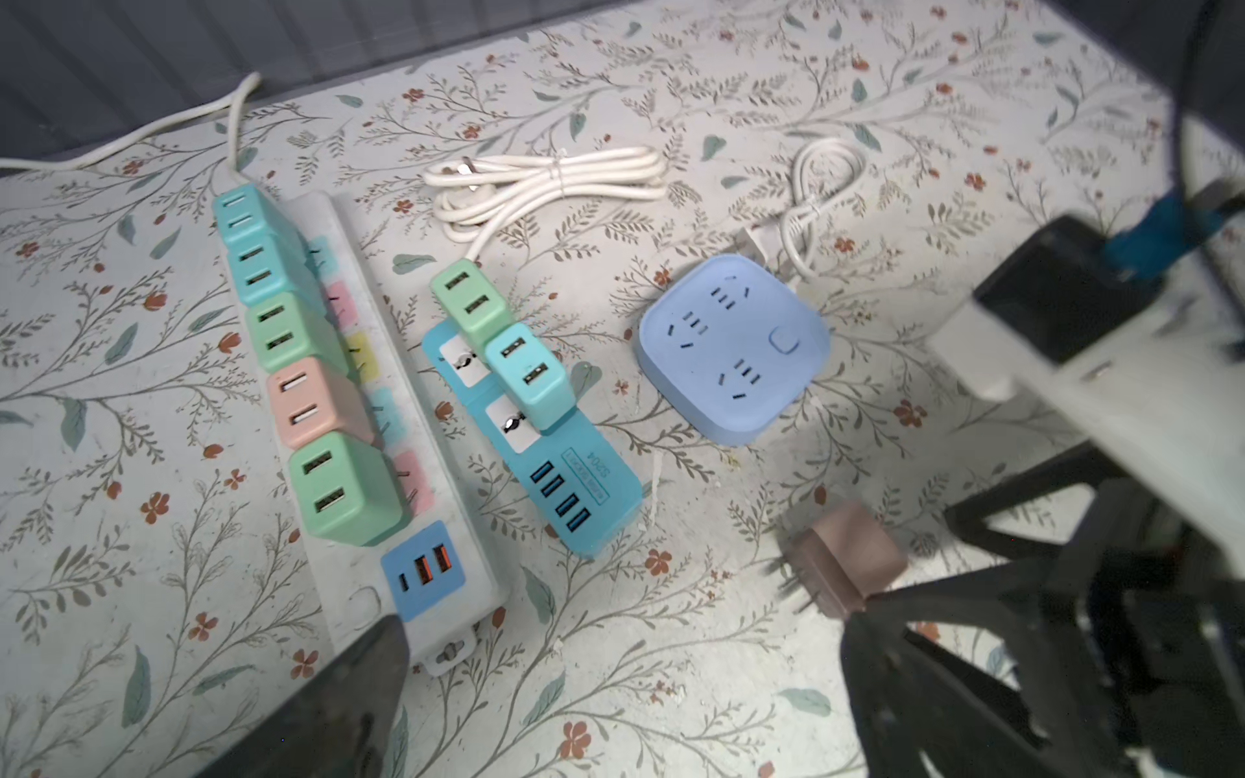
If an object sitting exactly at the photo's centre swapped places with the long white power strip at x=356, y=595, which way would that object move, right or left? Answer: left
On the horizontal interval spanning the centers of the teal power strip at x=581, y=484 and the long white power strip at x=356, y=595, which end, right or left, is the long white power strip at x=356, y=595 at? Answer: left
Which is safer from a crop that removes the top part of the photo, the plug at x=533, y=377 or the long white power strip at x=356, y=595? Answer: the long white power strip
